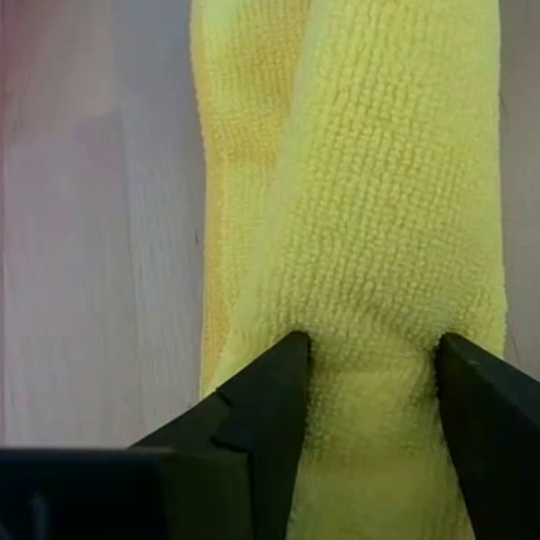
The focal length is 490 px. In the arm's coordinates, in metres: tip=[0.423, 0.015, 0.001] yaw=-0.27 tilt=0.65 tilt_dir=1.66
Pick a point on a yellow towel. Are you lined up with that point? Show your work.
Yellow towel: pixel (347, 84)
Where the gripper would land if lowered straight down: (374, 359)
Gap right in the image ≈ 0.001 m
Gap up in the image ≈ 0.054 m
Image right, in the arm's axes = (cos(yaw), sin(yaw)) = (cos(-0.27), sin(-0.27)) = (0.964, -0.267)
Image up, in the arm's axes = (-sin(yaw), cos(yaw)) = (0.267, 0.964)
Move = gap right · image right + gap up · image up = 0.001 · (0.964, -0.267) + 0.054 · (0.267, 0.964) = (0.015, 0.052) m
Target = tip + move = (0.423, 0.015) + (0.015, 0.052) = (0.438, 0.067) m
Distance to move = √(0.015² + 0.052²) = 0.054 m
Lined up (within 0.02 m)? 0.054 ≥ 0.02, so no
